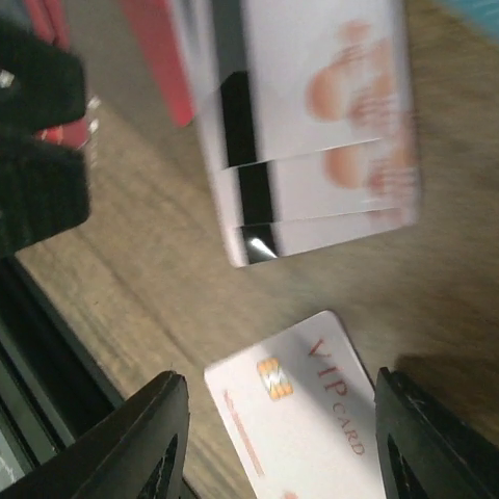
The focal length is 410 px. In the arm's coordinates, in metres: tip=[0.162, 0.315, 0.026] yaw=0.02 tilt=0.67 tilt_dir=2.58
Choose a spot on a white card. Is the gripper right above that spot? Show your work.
White card: at (294, 395)
Going straight down, the gripper lands at: (315, 373)
Error right in the image ≈ -0.007 m
Error up in the image ≈ -0.008 m
Image right, in the arm's axes = (cos(yaw), sin(yaw)) = (cos(0.02), sin(0.02)) = (1.000, 0.020)
Image up, in the arm's axes = (-sin(yaw), cos(yaw)) = (-0.020, 1.000)
Move = error right × image right + error up × image up = -0.007 × (1.000, 0.020) + (-0.008) × (-0.020, 1.000) = (-0.007, -0.008) m
Target = tip + move = (0.162, 0.315) + (-0.007, -0.008) = (0.155, 0.307) m
Length of the move = √((-0.007)² + (-0.008)²) = 0.011 m
Lined up (within 0.02 m)? 0.011 < 0.02, so yes
